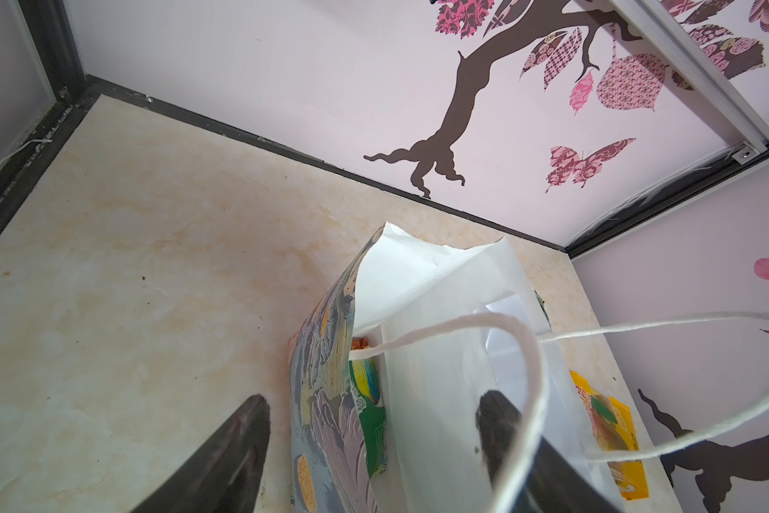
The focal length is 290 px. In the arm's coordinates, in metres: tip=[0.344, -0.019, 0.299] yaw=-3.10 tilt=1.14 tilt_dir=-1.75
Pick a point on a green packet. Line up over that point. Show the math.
Green packet: at (364, 368)
Spot straight below the gripper: (251, 455)
Error right in the picture ≈ 0.103 m
Error up in the picture ≈ 0.080 m
Picture right, in the arm's axes = (cos(yaw), sin(yaw)) = (cos(-3.10), sin(-3.10)) = (-0.999, -0.042)
Picture up, in the arm's axes = (-sin(yaw), cos(yaw)) = (0.042, -0.999)
Move = error right × picture right + error up × picture up = 0.103 × (-0.999, -0.042) + 0.080 × (0.042, -0.999) = (-0.100, -0.084) m
Goal = tip + move = (0.344, -0.019) + (-0.100, -0.084) = (0.244, -0.103) m
Distance to move = √((-0.100)² + (-0.084)²) = 0.131 m
Already lined up (within 0.02 m)? 0.131 ≥ 0.02, so no
